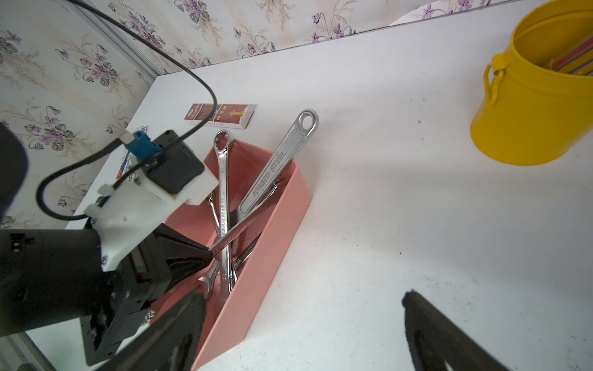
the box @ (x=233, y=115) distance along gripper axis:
40.4 cm
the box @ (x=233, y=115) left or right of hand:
Left
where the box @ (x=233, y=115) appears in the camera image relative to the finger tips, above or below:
Above
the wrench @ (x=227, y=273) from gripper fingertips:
23.4 cm
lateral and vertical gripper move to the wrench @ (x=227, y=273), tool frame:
10.1 cm left; 15.0 cm down
